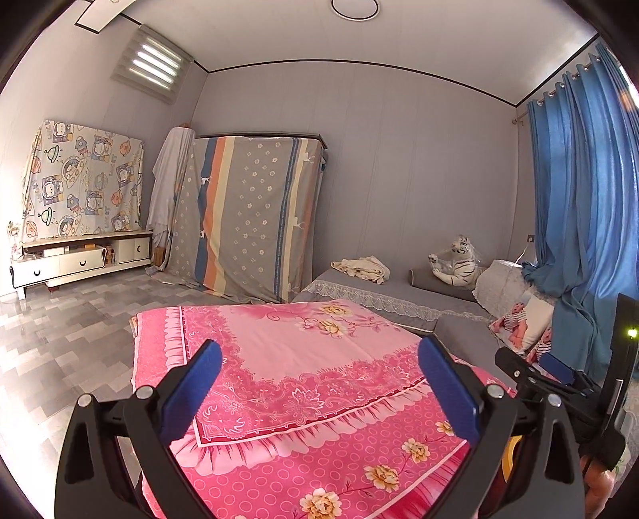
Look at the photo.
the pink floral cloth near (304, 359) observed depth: 0.51 m
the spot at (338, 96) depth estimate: 2.34 m
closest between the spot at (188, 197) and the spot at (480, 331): the spot at (480, 331)
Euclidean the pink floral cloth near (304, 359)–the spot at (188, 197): 2.49 m
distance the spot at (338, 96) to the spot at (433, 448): 3.11 m
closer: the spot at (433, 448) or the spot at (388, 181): the spot at (433, 448)
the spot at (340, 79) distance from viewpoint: 2.30 m
